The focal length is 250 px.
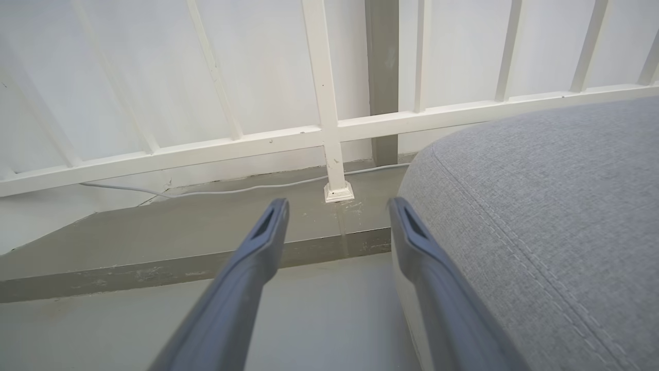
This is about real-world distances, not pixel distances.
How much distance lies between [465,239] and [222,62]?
754 millimetres

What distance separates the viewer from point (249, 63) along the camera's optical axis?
70.2 cm

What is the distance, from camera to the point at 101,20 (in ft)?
1.999

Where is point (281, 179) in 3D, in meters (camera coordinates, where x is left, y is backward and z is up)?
(0.146, -0.771, 0.016)

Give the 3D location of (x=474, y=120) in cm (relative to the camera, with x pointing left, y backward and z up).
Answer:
(-33.0, -56.4, 14.6)

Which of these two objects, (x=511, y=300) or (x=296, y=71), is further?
(x=296, y=71)

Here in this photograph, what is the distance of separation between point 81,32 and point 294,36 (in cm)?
55.8

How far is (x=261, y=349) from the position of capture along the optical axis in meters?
0.420

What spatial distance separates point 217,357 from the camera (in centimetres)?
5.4

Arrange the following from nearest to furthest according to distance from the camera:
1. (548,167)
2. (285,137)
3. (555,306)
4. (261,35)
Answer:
(555,306), (548,167), (285,137), (261,35)

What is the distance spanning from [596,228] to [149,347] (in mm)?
633

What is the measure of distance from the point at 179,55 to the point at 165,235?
0.487 meters

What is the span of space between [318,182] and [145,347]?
517 mm

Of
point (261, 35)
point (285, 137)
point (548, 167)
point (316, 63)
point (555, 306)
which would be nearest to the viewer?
point (555, 306)

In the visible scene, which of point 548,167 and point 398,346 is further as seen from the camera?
point 398,346

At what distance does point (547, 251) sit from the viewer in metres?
0.139

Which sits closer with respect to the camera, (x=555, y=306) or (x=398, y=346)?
(x=555, y=306)

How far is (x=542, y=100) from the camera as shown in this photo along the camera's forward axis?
0.548 m

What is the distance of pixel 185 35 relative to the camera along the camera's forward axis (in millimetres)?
653

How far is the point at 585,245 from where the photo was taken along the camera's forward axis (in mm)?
130

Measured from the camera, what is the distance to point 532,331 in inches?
4.96

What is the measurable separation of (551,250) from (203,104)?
841 millimetres

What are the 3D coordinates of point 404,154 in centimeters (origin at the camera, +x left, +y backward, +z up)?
(-24.7, -81.8, 9.9)
